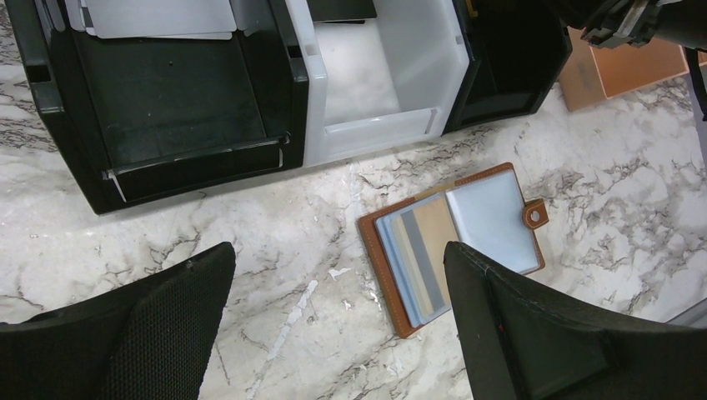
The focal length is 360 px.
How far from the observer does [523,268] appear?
31.9 cm

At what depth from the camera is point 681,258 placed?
492 mm

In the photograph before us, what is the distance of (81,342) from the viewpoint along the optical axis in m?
0.065

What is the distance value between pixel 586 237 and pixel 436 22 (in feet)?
1.007

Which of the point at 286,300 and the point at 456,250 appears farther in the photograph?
the point at 286,300

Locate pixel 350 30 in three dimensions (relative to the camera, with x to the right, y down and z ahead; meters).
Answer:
(-0.005, -0.146, 0.301)

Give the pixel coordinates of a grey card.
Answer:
[158, 17]

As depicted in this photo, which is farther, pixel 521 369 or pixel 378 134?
pixel 378 134

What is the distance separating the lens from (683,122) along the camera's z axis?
1.740ft

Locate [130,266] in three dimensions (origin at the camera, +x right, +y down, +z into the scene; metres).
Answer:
(-0.139, 0.038, 0.221)

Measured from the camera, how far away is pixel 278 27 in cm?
19.3

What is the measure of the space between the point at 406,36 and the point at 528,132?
0.185m

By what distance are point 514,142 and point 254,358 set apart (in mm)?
316

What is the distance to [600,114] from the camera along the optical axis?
44.4 cm

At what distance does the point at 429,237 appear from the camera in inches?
11.96

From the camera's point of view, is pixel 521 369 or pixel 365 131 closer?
pixel 521 369

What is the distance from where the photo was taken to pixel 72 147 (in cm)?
16.1

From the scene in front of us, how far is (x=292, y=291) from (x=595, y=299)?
1.155ft

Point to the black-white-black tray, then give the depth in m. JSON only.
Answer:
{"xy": [308, 100], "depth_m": 0.207}
